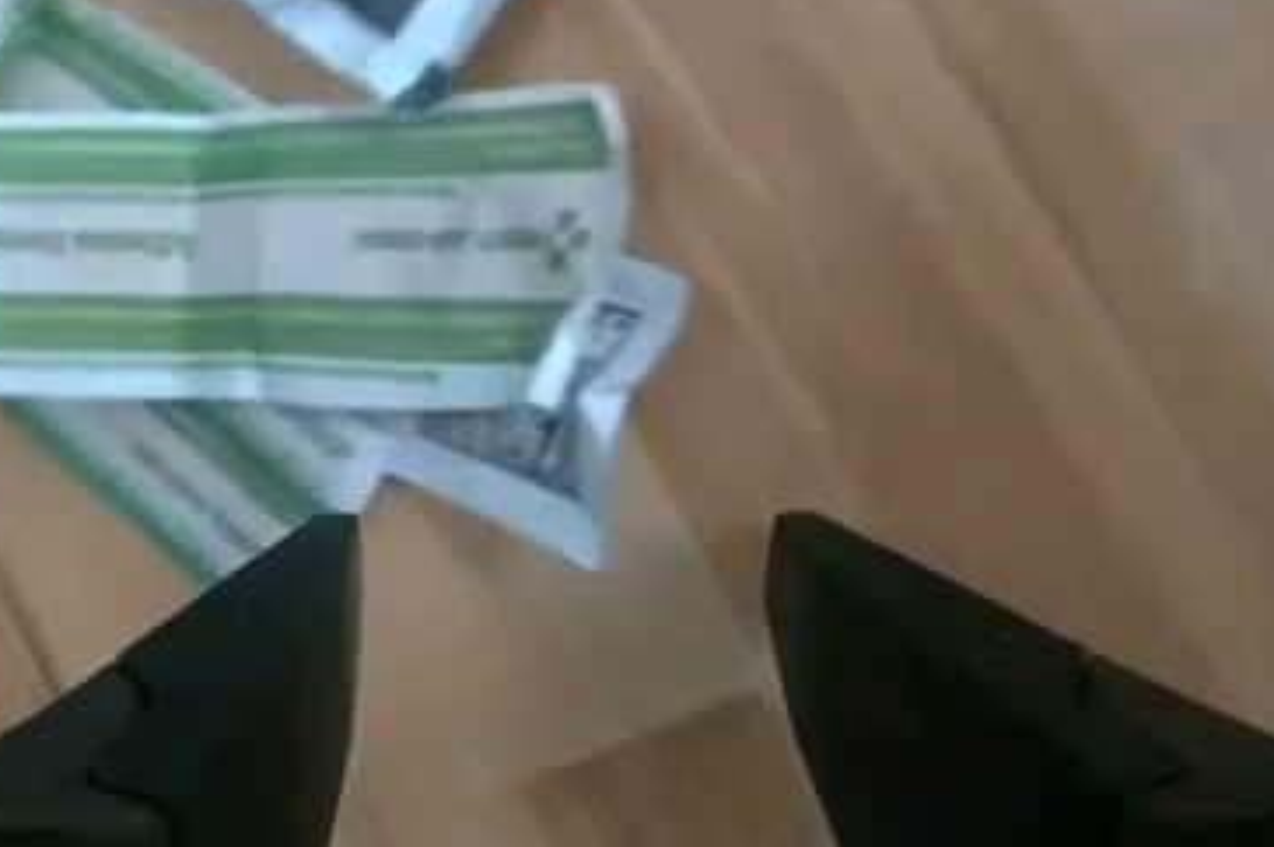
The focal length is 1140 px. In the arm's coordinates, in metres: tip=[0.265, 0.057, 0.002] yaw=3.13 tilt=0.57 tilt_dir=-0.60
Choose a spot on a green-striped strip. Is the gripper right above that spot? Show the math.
Green-striped strip: at (260, 253)
Where the gripper would land: (597, 546)
Error right in the image ≈ -0.041 m
Error up in the image ≈ 0.030 m
Image right, in the arm's axes = (cos(yaw), sin(yaw)) = (cos(3.13), sin(3.13)) = (-1.000, 0.012)
Image up, in the arm's axes = (-sin(yaw), cos(yaw)) = (-0.012, -1.000)
Move = error right * image right + error up * image up = -0.041 * (-1.000, 0.012) + 0.030 * (-0.012, -1.000) = (0.041, -0.030) m
New position = tip + move = (0.265, 0.057) + (0.041, -0.030) = (0.306, 0.027) m
Length of the move = sqrt(0.041^2 + (-0.030)^2) = 0.051 m
Lined up (within 0.02 m)? 0.051 >= 0.02, so no
